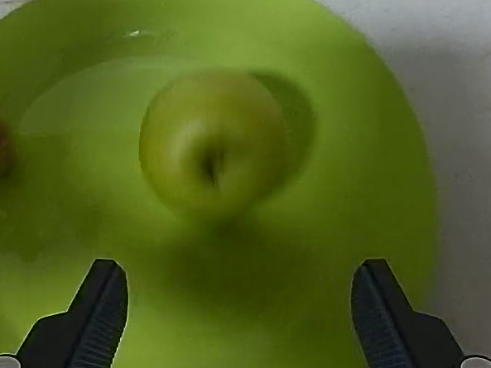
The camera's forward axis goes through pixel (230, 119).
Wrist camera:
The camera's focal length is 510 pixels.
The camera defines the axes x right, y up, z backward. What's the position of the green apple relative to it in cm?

(-0.7, 0.1, -15.7)

